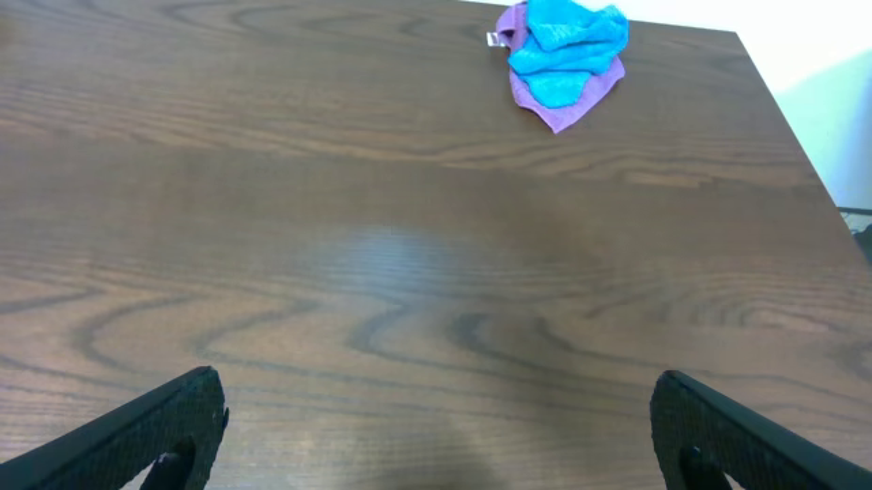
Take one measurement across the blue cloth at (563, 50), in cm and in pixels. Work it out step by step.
Actual size ≈ 12.0 cm
Opposite edges: (527, 38), (608, 66)
Size in the image = √((608 - 527)² + (66 - 38)²) = 86 px
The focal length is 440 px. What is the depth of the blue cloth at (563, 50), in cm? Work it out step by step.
Depth = focal length × actual size / size in the image = 440 × 12.0 / 86 = 61.4 cm
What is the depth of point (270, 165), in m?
0.492
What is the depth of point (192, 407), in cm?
8.4
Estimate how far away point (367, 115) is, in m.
0.545
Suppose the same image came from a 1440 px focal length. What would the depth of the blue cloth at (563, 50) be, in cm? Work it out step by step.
Depth = focal length × actual size / size in the image = 1440 × 12.0 / 86 = 200.9 cm
